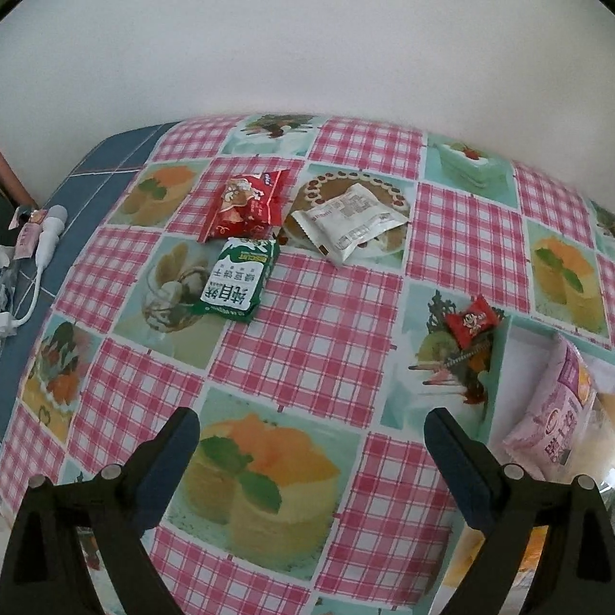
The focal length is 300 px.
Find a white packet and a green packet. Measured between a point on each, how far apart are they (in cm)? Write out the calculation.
White packet: at (354, 217), depth ≈ 23.2 cm
Green packet: at (243, 267), depth ≈ 21.5 cm
Difference across the image ≈ 9.9 cm
Depth difference = 23.2 - 21.5 = 1.7 cm
Distance = √(difference across the image² + depth difference²) = √(9.9² + 1.7²) = 10.0 cm
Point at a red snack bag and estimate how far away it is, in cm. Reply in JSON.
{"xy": [480, 317], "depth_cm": 19.3}
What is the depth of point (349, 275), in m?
0.233
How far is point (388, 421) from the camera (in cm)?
18.6
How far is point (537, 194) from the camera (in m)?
0.245
